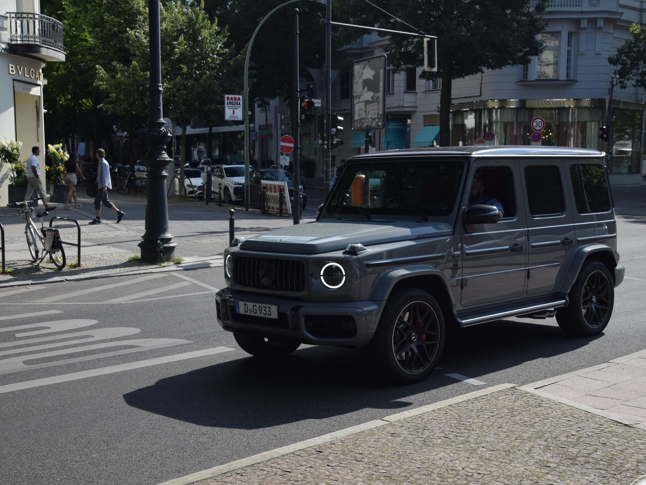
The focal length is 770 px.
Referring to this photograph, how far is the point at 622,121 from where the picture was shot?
4327 cm

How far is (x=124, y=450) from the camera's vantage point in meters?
4.73

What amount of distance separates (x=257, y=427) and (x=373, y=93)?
20343 mm

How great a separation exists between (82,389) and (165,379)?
66 cm

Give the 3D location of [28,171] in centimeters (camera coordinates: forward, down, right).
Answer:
(2166, -198, -822)

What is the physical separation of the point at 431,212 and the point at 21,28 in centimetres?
2189

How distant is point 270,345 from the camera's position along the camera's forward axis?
7050 mm

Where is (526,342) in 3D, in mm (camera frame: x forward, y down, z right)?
(7725, 1010, 2062)

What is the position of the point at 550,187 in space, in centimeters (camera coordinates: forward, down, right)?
(749, -54, 223)

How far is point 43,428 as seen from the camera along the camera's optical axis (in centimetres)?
519

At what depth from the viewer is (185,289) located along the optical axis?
37.8 ft

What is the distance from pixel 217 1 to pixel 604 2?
81.1 ft

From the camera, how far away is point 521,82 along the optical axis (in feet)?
136

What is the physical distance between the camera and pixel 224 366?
6.82 meters

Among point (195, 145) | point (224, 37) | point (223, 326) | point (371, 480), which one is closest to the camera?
point (371, 480)

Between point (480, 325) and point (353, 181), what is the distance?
8.23ft

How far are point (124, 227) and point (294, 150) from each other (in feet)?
19.9

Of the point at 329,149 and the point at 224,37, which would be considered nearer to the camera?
the point at 329,149

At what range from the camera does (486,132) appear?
134ft

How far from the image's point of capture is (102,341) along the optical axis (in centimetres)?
791

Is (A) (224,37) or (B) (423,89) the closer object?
(A) (224,37)

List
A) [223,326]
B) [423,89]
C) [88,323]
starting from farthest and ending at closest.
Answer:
[423,89], [88,323], [223,326]

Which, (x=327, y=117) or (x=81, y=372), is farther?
(x=327, y=117)
